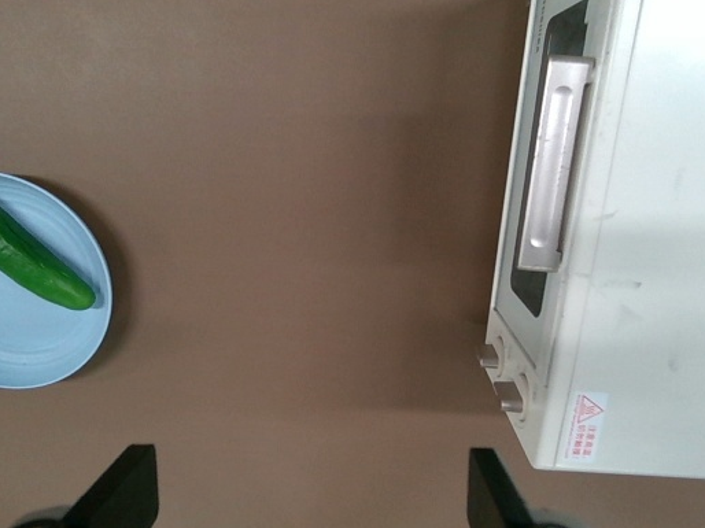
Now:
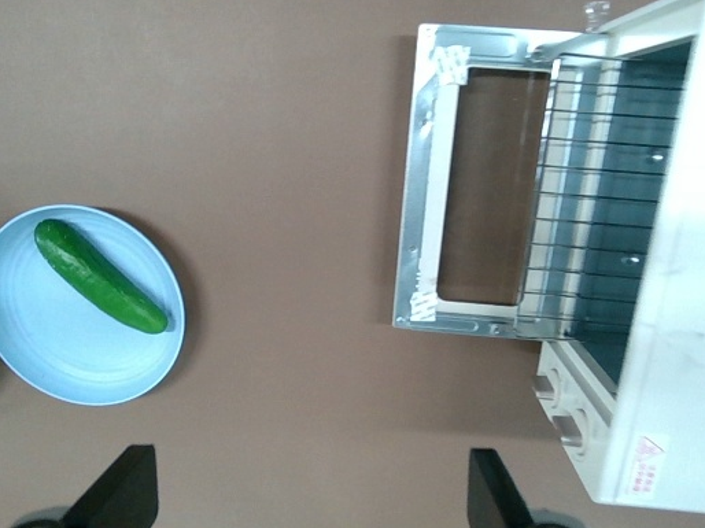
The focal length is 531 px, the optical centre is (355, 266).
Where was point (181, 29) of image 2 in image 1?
out of view
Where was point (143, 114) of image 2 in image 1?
[60, 72]
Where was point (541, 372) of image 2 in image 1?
[488, 341]
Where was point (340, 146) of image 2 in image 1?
[274, 106]
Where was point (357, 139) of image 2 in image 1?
[291, 98]
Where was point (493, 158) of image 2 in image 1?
[434, 118]
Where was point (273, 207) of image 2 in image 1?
[204, 173]
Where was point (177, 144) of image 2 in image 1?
[99, 105]
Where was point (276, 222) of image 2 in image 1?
[208, 189]
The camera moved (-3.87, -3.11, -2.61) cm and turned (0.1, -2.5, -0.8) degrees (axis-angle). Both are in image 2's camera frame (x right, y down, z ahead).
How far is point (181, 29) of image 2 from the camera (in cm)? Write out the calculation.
In image 1: out of view, so can't triangulate
Depth ~ 50.5 cm
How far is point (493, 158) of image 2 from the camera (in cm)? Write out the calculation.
In image 1: (434, 118)
Lens distortion: small
Corrected for the turn = (434, 118) rotated by (-0.1, 2.5, 0.8) degrees = (460, 119)
Parallax in y = 119 - 158 = -39 px
Pixels from centre = 119 - 266 = -147 px
Depth = (focal length * move down - pixels from centre * move ahead) / parallax = (531 * (-3.11) - (-147) * (-2.61)) / (-39) = (-1651.41 - 383.67) / (-39) = -2035.08 / (-39) = 52.2 cm
